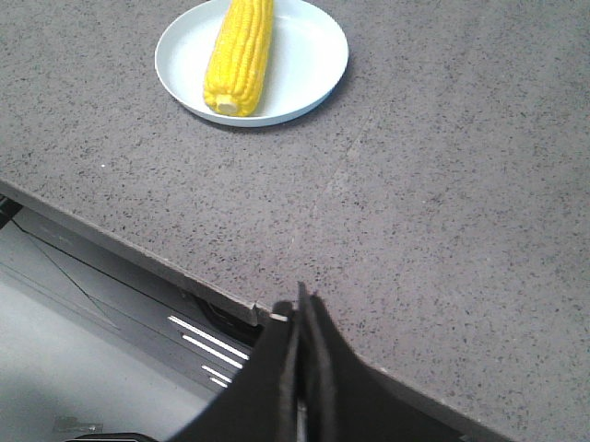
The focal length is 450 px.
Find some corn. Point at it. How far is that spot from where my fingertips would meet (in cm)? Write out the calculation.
Where the fingertips would meet: pixel (303, 334), depth ≈ 11.7 cm
Corn: pixel (234, 77), depth ≈ 38.1 cm
Ahead = object depth - fingertip depth = 38.1 - 11.7 = 26.4 cm
Right of the fingertips ≈ -5.1 cm
Down from the fingertips ≈ -14.3 cm
Distance = sqrt(ahead^2 + right^2 + down^2) = sqrt(26.4^2 + (-5.1)^2 + (-14.3)^2) = 30.5 cm
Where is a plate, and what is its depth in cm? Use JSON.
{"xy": [308, 57], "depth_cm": 46.1}
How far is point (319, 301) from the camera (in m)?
0.11
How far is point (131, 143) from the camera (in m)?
0.40
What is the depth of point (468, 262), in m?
0.34
